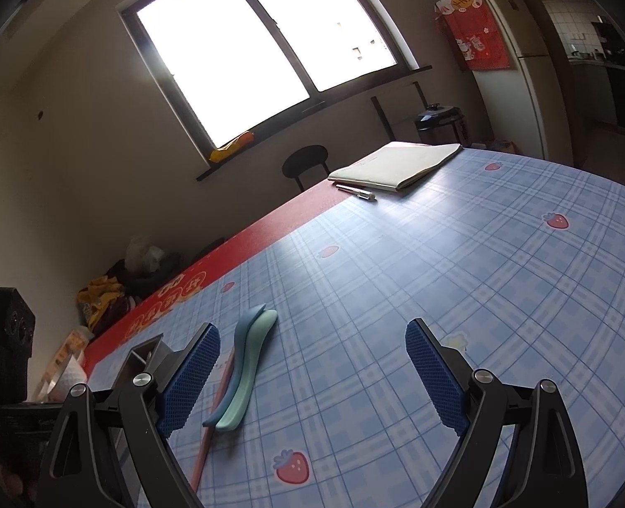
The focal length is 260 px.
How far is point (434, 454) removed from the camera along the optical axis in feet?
0.305

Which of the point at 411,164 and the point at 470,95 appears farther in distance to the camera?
the point at 470,95

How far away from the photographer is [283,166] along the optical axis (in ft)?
4.055

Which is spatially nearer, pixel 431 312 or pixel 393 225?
pixel 431 312

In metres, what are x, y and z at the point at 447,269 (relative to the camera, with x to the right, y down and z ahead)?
(0.116, 0.013, 0.199)

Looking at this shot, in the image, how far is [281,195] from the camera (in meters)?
1.320

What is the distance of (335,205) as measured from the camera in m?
0.445

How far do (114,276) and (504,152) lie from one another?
7.351ft

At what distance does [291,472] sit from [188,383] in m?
0.106

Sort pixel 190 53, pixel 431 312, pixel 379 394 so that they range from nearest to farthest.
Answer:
pixel 379 394, pixel 431 312, pixel 190 53

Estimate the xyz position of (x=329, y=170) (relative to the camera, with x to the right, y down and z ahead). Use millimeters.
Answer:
(84, -413, 1227)

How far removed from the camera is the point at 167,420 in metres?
0.059

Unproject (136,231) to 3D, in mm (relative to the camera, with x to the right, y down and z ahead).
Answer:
(-977, -130, 1180)

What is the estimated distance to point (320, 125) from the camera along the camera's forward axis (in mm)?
1241

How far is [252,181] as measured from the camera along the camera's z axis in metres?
1.264

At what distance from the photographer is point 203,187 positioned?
1213 mm

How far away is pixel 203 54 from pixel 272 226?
52.51 inches

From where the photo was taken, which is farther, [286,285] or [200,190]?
[200,190]

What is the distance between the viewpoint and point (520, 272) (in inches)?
5.90

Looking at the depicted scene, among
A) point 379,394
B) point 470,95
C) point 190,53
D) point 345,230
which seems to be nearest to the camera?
point 379,394

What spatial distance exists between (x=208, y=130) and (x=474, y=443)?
1551mm

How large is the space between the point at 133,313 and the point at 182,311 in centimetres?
35.3

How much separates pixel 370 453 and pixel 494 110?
1882mm
